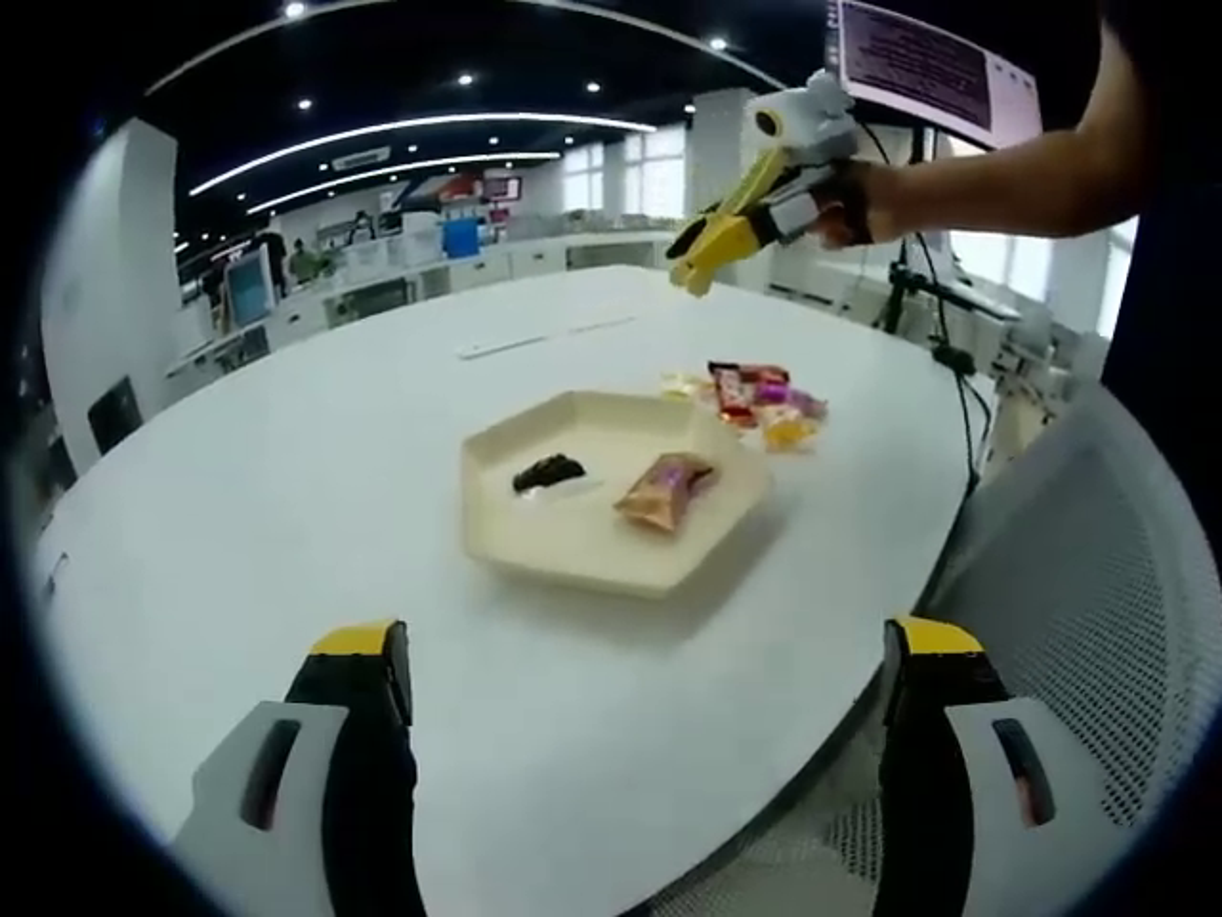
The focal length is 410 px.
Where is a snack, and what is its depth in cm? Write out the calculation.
Pixel: (655, 501)
Endpoints: (645, 474), (689, 505)
Size in the image = √((689 - 645)² + (505 - 474)²) = 54 px
Actual size ≈ 3.5 cm
Distance from the camera = focal length · actual size / size in the image = 410 · 3.5 / 54 = 26.6 cm
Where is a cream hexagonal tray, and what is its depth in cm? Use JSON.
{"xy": [566, 535], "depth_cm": 24.7}
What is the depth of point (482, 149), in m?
4.860
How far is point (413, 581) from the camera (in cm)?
21.3
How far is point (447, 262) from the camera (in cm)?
204.1
